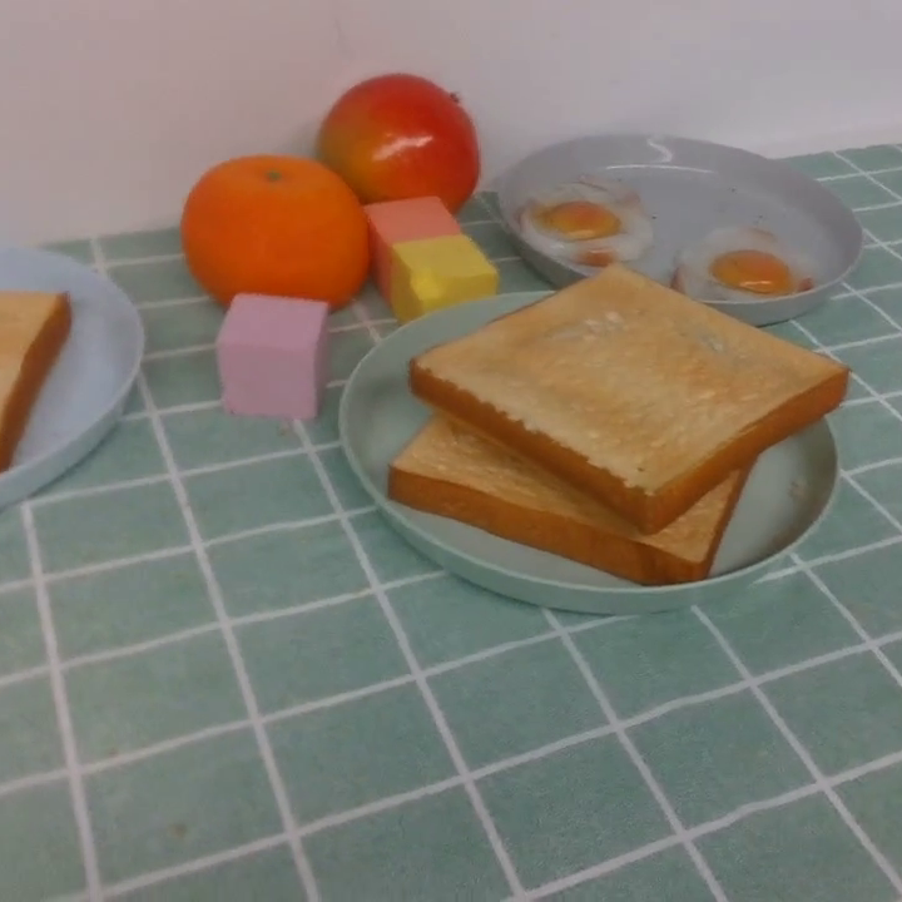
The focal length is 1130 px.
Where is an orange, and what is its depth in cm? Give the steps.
Position in the image: (272, 217)
Edge pixels: (180, 229), (368, 233)
Apparent size = √((368 − 180)² + (233 − 229)²) = 188 px
Physical size ≈ 7.8 cm
Depth = focal length × physical size / apparent size = 1130 × 7.8 / 188 = 46.9 cm
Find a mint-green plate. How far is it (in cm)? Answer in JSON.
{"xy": [789, 490], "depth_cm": 45.2}
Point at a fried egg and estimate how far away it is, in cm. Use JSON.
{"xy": [584, 217], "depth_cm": 58.7}
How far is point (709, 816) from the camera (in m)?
0.325
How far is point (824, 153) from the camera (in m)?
0.747
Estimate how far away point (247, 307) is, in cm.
43.8
